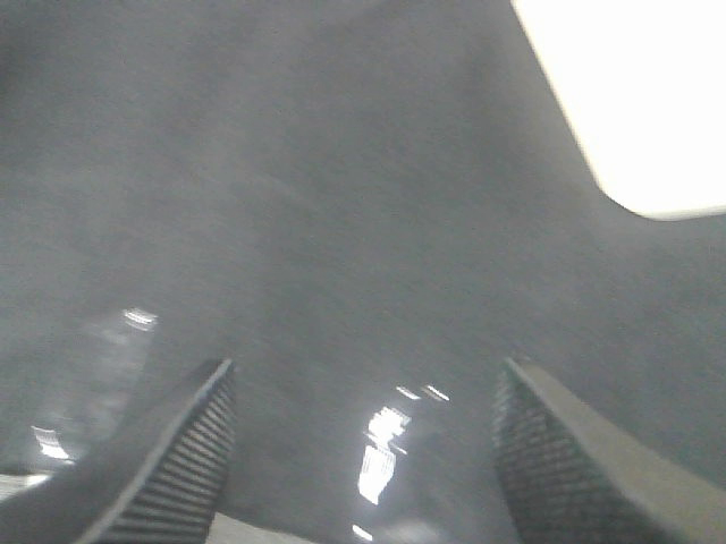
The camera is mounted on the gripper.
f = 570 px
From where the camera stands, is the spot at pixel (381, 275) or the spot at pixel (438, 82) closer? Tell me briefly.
The spot at pixel (381, 275) is closer to the camera.
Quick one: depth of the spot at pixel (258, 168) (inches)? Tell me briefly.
Depth: 19.6 inches.
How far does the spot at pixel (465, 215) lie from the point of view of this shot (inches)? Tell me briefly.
17.4 inches, roughly.
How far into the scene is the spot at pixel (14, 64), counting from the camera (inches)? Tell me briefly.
It's about 25.0 inches away.
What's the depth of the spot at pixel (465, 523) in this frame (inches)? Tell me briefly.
It's 12.5 inches away.
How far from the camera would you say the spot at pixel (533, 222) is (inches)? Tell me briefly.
That's 17.0 inches.
